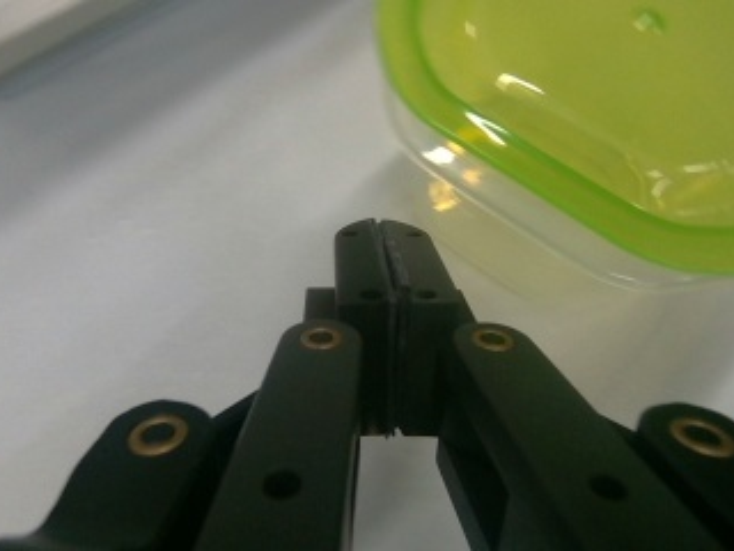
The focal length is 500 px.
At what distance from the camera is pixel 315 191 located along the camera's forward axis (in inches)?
5.78

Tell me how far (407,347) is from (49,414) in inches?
3.62

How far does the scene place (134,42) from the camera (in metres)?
0.164

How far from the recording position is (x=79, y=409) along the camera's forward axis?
0.117 m

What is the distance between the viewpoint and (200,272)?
134 mm

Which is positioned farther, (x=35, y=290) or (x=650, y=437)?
(x=35, y=290)

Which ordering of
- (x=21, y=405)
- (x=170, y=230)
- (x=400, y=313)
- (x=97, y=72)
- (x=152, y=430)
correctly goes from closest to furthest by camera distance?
(x=152, y=430)
(x=400, y=313)
(x=21, y=405)
(x=170, y=230)
(x=97, y=72)

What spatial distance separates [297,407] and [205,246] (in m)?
0.086

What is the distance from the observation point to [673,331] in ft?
0.451

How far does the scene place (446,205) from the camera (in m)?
0.148

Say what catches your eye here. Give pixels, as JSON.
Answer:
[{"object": "small green-lidded container", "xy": [615, 127]}]

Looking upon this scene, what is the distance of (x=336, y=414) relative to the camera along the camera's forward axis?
62 millimetres

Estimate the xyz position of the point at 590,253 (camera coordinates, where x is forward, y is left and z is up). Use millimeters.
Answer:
(142, -62, 6)

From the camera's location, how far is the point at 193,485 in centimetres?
5.5

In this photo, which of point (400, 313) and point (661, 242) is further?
point (661, 242)

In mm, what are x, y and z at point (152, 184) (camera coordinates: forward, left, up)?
(143, 63, 27)

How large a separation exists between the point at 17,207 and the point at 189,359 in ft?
0.229

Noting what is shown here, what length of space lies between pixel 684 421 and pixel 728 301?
0.099 m
